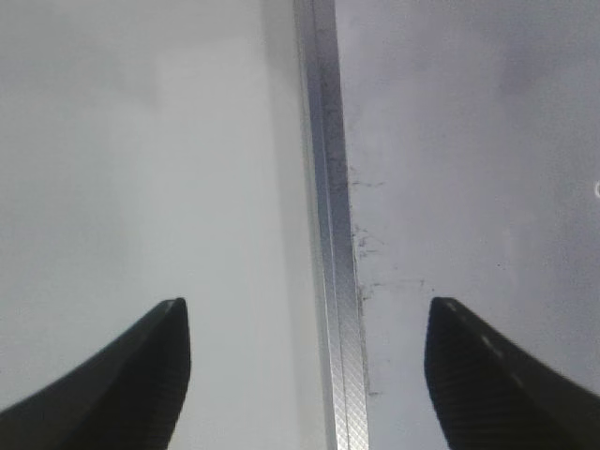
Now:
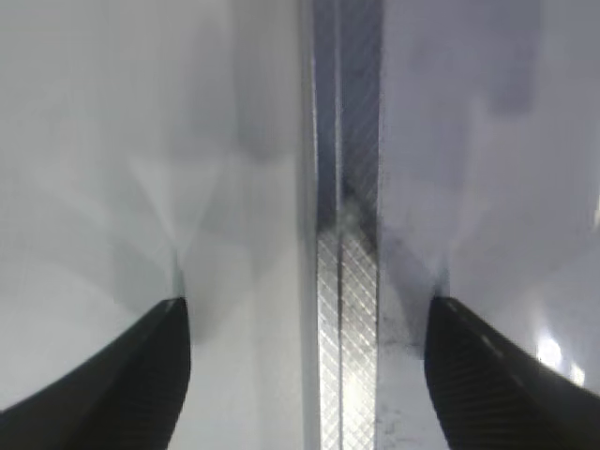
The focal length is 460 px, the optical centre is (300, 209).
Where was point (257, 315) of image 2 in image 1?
[279, 179]
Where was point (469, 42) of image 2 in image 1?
[383, 24]
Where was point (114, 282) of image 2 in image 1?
[200, 155]
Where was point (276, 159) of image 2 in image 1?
[287, 85]
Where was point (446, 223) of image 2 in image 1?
[384, 123]
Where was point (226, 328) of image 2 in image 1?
[261, 187]
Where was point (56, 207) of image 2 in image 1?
[173, 111]
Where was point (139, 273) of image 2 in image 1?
[213, 150]
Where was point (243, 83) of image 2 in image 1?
[269, 45]
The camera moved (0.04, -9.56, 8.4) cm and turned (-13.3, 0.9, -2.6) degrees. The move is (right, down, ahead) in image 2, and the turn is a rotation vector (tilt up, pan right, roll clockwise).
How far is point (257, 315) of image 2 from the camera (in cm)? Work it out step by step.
Same point in image 1: (279, 179)
Lens distortion: small
Without the rotation = (279, 179) rotated by (13.3, -0.9, 2.6) degrees = (275, 67)
Disparity in y = 67 - 315 = -248 px
Pixels from centre = 67 - 209 = -142 px
Depth = (focal length * move down - pixels from centre * move ahead) / disparity = (460 * (-9.56) - (-142) * 8.4) / (-248) = (-4397.6 - (-1192.8)) / (-248) = -3204.8 / (-248) = 12.9 cm
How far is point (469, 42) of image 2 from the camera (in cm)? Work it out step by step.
Same point in image 1: (383, 24)
Lens distortion: small
Without the rotation = (383, 24) rotated by (13.3, -0.9, 2.6) degrees = (398, -110)
Disparity in y = -110 - 42 = -152 px
Pixels from centre = -110 - 209 = -319 px
Depth = (focal length * move down - pixels from centre * move ahead) / disparity = (460 * (-9.56) - (-319) * 8.4) / (-152) = (-4397.6 - (-2679.6)) / (-152) = -1718 / (-152) = 11.3 cm
